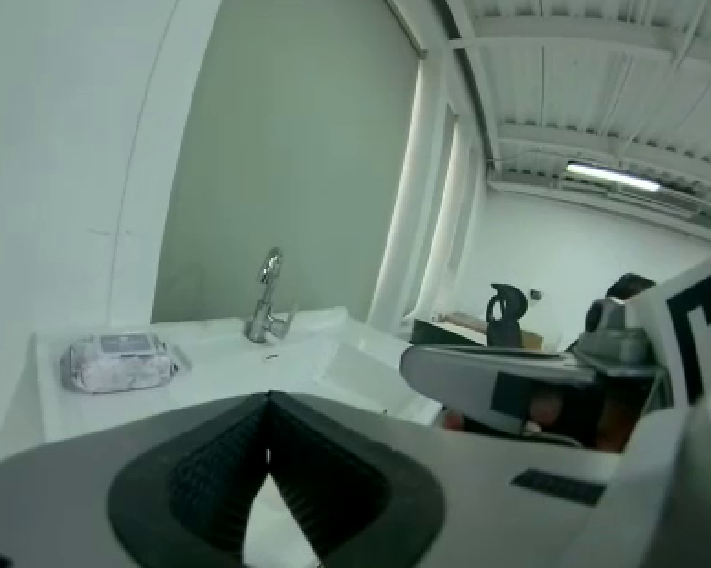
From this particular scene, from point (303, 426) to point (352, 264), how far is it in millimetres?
1483

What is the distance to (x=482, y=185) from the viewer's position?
13.388ft

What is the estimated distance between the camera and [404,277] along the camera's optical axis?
73.56 inches

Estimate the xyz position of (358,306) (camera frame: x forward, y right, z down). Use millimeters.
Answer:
(1778, 19, 144)

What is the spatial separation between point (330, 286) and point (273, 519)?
117.7 cm

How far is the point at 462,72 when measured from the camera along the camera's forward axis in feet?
6.806

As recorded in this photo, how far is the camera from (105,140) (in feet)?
0.984

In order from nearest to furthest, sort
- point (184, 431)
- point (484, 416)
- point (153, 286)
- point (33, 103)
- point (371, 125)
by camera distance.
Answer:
point (184, 431)
point (484, 416)
point (33, 103)
point (153, 286)
point (371, 125)

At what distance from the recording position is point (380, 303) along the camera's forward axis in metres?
1.934

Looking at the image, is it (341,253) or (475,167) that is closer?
(341,253)

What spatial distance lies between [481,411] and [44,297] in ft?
1.926

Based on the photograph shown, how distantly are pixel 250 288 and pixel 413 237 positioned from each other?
1.210 m

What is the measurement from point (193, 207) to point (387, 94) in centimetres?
131.8

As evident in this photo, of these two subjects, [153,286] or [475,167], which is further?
[475,167]

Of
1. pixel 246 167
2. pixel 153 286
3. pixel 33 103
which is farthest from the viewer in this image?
pixel 246 167

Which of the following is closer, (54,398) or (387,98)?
(54,398)

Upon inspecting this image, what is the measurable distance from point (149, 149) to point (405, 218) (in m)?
1.640

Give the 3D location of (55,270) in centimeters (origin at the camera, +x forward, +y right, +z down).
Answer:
(28.5, -48.6, -1.3)

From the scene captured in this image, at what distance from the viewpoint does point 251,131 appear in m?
0.748

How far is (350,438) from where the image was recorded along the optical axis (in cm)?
7.6

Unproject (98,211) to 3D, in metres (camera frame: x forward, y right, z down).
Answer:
(0.326, -0.429, -0.121)

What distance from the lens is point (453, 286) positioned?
3528mm

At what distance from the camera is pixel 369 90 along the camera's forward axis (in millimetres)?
1246
